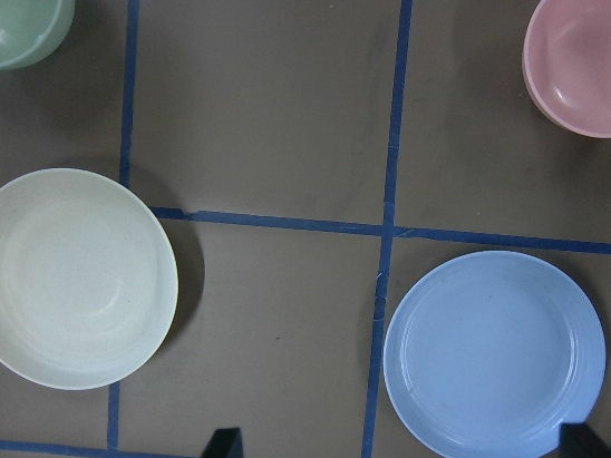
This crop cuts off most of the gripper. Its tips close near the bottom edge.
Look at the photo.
left/right + up/down from the gripper's centerline to the pink plate at (x=608, y=50)
(Unit: cm) A rough figure will do. Write numbers in words. Twenty-one centimetres to the right, twenty-one centimetres up.
To center the gripper on the blue plate at (x=494, y=346), go left or right? Right.
How far does the camera sit from the blue plate at (x=494, y=346), in cm? A rough figure will do. Write numbers in words. Forty-nine centimetres.
